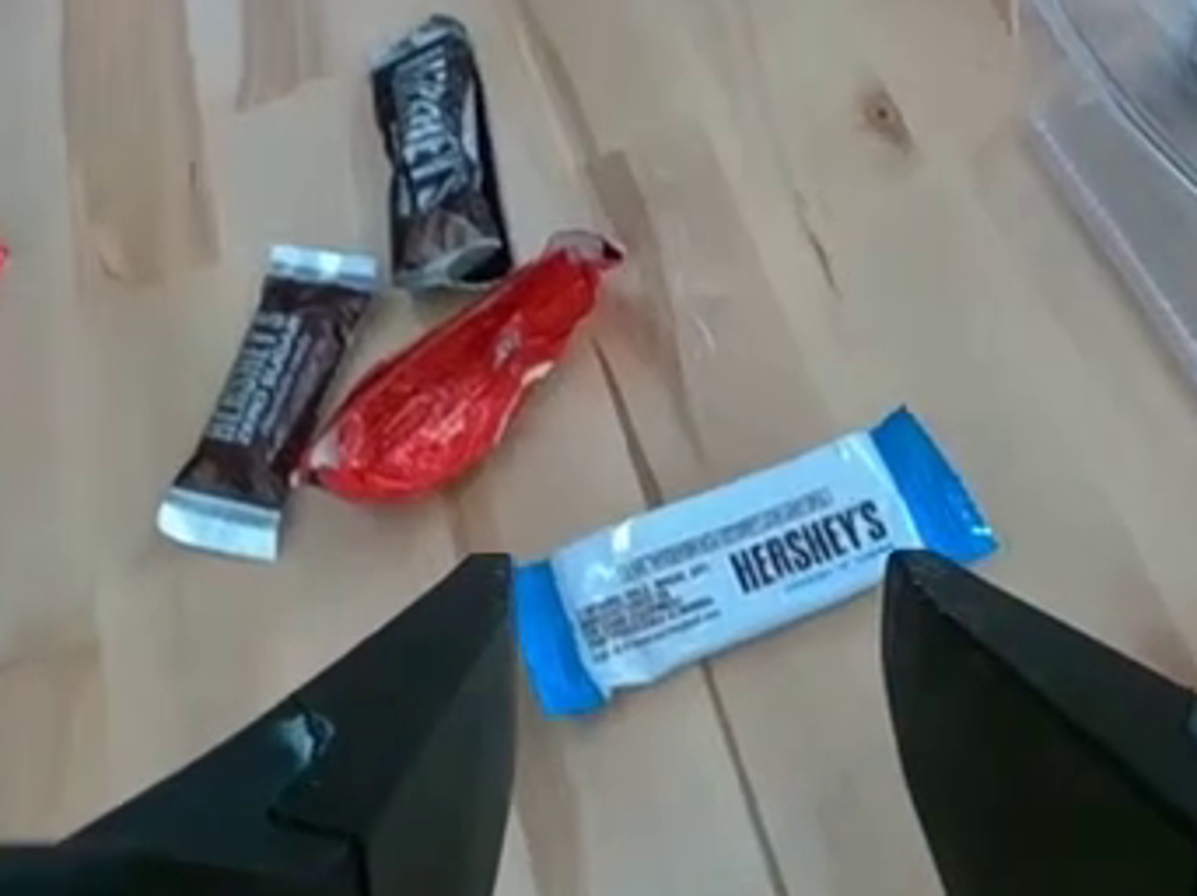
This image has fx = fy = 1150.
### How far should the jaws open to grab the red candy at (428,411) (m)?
0.025 metres

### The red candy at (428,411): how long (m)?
0.077 metres

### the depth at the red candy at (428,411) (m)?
0.249 metres

